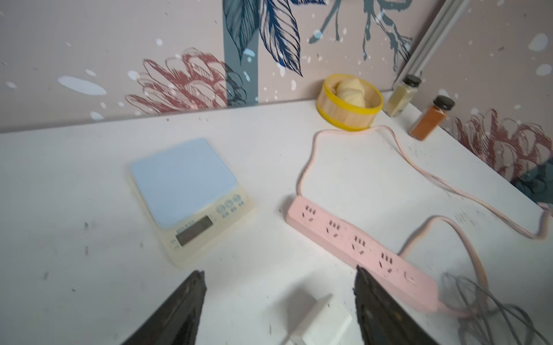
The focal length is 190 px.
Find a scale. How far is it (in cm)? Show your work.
Position in the image: (194, 199)
Opposite edges: (166, 150), (217, 241)
Size in pixels = sqrt((217 - 166)^2 + (241 - 150)^2) = 104 px
Actual size ≈ 16.8 cm
Distance from the camera = focal length * actual size / size in pixels = 190 * 16.8 / 104 = 30.7 cm
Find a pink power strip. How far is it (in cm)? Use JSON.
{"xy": [342, 239], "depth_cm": 29.6}
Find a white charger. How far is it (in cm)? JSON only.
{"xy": [321, 328], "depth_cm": 20.1}
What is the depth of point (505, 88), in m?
0.519
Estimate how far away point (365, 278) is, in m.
0.083
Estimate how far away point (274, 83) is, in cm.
55.0
